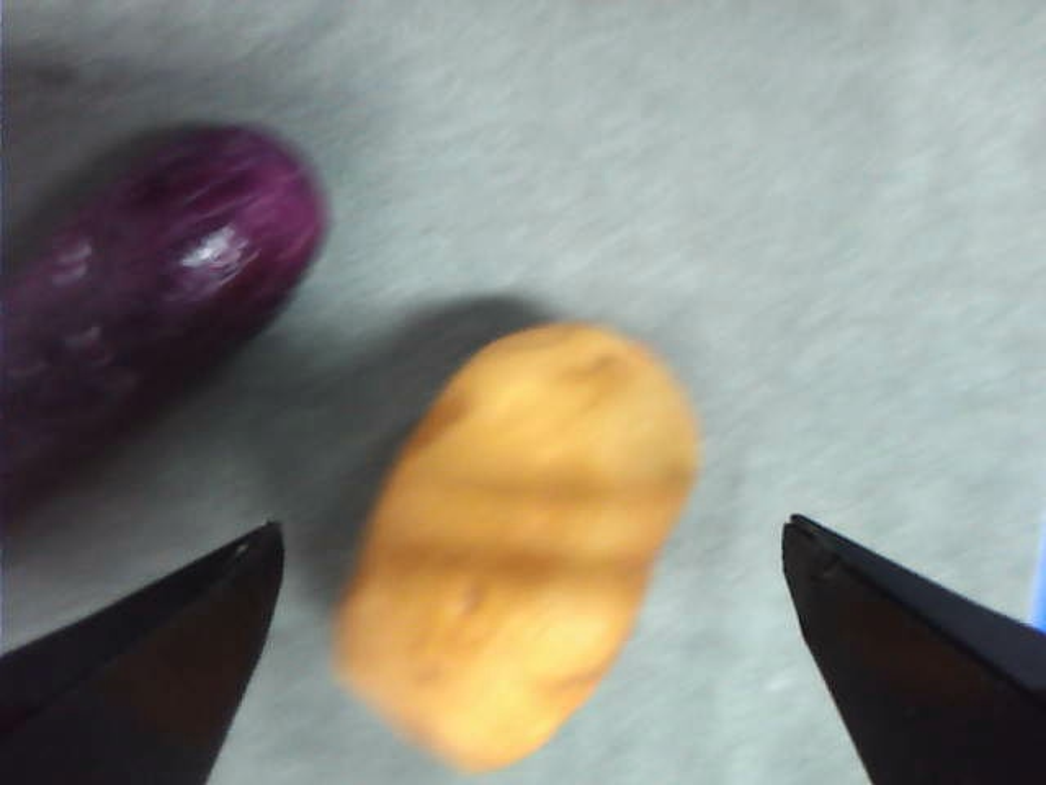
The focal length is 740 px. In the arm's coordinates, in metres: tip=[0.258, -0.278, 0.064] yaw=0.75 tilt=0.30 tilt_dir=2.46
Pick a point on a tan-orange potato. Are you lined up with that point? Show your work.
Tan-orange potato: pixel (520, 533)
Going straight down, the gripper lands at: (534, 543)
Error right in the image: about -0.002 m
Error up in the image: about 0.002 m
Image right, in the arm's axes = (cos(yaw), sin(yaw)) = (cos(0.75), sin(0.75)) = (0.732, 0.682)
Image up, in the arm's axes = (-sin(yaw), cos(yaw)) = (-0.682, 0.732)
Move = error right * image right + error up * image up = -0.002 * (0.732, 0.682) + 0.002 * (-0.682, 0.732) = (-0.003, 0.000) m
Goal = tip + move = (0.258, -0.278) + (-0.003, 0.000) = (0.255, -0.278) m
Distance to move = sqrt((-0.003)^2 + 0.000^2) = 0.003 m
Lined up (within 0.02 m)? 0.003 < 0.02, so yes
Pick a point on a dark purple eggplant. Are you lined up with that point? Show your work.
Dark purple eggplant: pixel (139, 295)
Going straight down, the gripper lands at: (534, 543)
Error right in the image: about -0.078 m
Error up in the image: about 0.045 m
Image right, in the arm's axes = (cos(yaw), sin(yaw)) = (cos(0.75), sin(0.75)) = (0.732, 0.682)
Image up, in the arm's axes = (-sin(yaw), cos(yaw)) = (-0.682, 0.732)
Move = error right * image right + error up * image up = -0.078 * (0.732, 0.682) + 0.045 * (-0.682, 0.732) = (-0.088, -0.020) m
Goal = tip + move = (0.258, -0.278) + (-0.088, -0.020) = (0.170, -0.298) m
Distance to move = sqrt((-0.088)^2 + (-0.020)^2) = 0.090 m
Lined up (within 0.02 m)? 0.090 >= 0.02, so no
